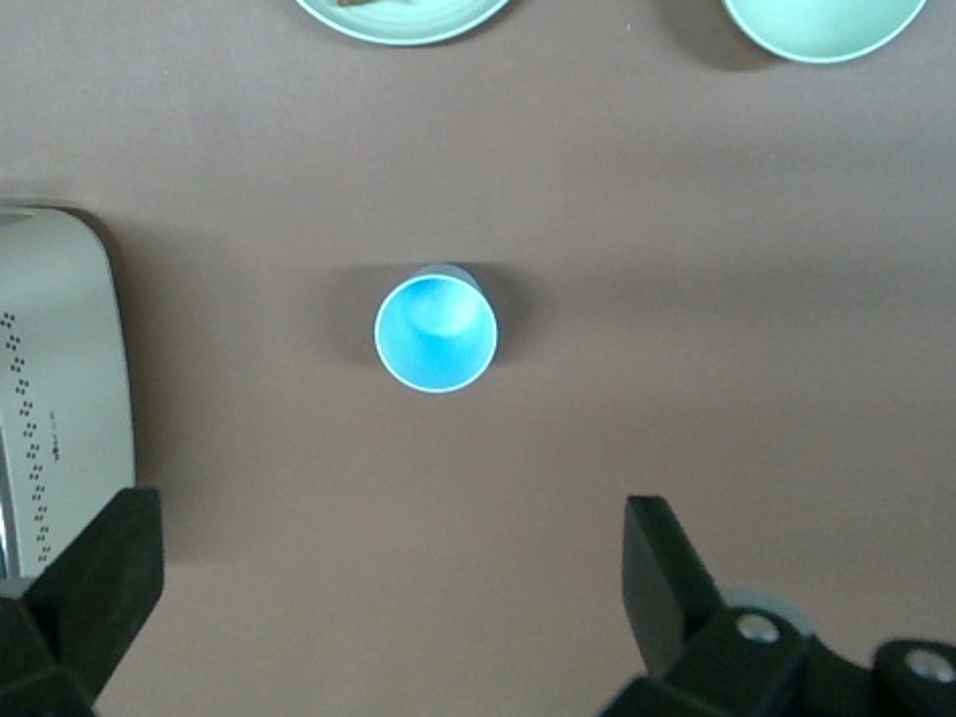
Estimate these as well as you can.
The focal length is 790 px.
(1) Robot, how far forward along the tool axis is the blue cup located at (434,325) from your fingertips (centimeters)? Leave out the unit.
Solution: 40.0
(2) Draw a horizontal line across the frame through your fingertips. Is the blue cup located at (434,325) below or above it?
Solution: above
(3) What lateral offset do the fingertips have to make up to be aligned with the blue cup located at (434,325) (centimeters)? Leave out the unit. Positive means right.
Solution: +0.3
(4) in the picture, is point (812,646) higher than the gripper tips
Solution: no
